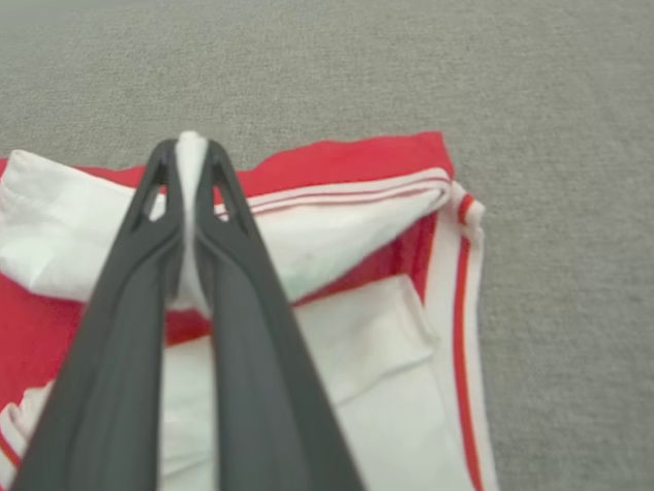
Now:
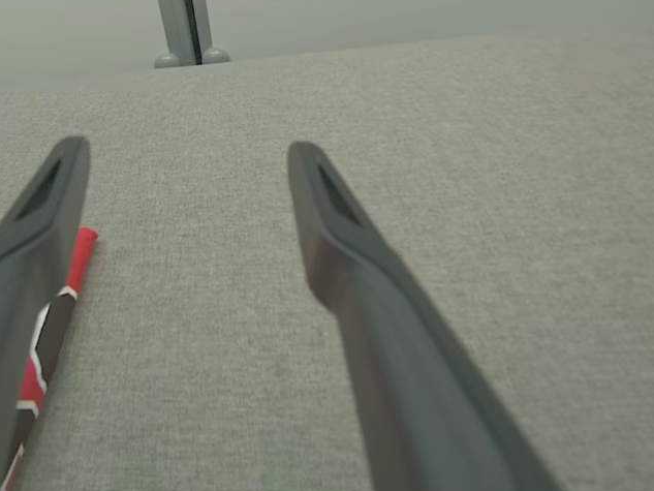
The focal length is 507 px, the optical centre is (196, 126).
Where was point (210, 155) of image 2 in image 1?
[305, 100]
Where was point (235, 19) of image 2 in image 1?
out of view
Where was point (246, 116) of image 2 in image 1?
[347, 50]
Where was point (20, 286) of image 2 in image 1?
on the gripper
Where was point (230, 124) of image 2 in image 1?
[328, 61]
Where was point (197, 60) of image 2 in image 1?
out of view
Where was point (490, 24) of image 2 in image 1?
out of view
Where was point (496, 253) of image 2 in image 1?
out of view
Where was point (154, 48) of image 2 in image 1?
out of view
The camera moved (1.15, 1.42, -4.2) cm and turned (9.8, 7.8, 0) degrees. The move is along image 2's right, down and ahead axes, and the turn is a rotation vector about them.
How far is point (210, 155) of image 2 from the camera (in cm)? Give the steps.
Same point in image 1: (305, 100)
Lens distortion: small
Without the rotation = (305, 100) rotated by (-9.8, -7.8, 0) degrees = (235, 187)
Parallax in y = 187 - 155 = 32 px
Pixels from centre = 187 - 126 = 61 px
Depth = (focal length * move down - pixels from centre * move ahead) / parallax = (507 * 1.42 - 61 * (-4.2)) / 32 = (719.94 - (-256.2)) / 32 = 976.14 / 32 = 30.5 cm
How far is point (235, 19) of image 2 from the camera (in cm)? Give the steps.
Same point in image 1: out of view, so can't triangulate
Depth by eye: about 70.1 cm
